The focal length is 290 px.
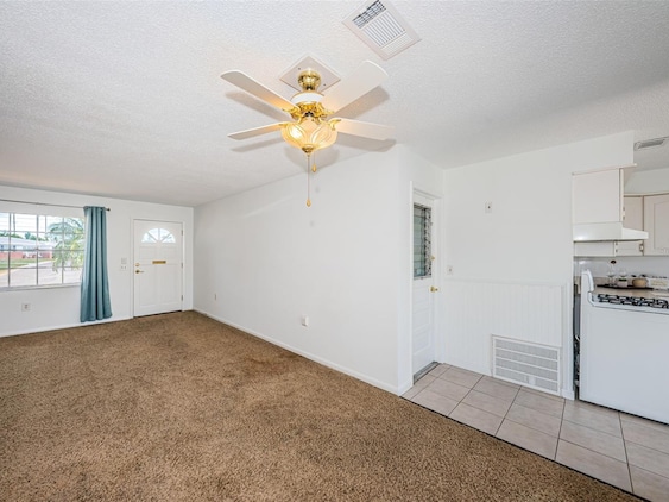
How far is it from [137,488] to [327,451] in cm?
112

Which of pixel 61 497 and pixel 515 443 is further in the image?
pixel 515 443

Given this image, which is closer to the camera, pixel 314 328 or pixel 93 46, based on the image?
pixel 93 46

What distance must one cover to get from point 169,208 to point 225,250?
1.83 m

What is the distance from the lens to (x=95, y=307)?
15.8ft

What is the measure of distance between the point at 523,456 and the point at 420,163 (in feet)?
8.33

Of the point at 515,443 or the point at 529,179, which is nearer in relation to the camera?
the point at 515,443

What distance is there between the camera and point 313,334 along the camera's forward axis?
3.51 m

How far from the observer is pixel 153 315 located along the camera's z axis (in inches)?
219

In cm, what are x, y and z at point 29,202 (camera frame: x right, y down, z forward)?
(-480, -76, 431)

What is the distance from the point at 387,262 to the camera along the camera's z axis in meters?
2.82

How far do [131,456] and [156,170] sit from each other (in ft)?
9.79

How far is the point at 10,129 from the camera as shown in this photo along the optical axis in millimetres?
2259

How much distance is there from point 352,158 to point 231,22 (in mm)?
1965

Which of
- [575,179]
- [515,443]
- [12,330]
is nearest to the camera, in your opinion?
[515,443]

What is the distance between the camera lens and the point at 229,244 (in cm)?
499

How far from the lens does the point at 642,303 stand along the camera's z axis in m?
2.43

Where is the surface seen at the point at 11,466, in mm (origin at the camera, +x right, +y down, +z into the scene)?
(-1984, 1321, 1677)

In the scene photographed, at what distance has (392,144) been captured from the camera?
274 cm

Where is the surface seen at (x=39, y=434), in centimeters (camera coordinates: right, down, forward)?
(-212, 132, 197)

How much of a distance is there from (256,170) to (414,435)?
3113 mm

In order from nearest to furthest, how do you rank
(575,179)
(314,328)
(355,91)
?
(355,91) < (575,179) < (314,328)

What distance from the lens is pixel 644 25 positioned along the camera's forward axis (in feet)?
4.49
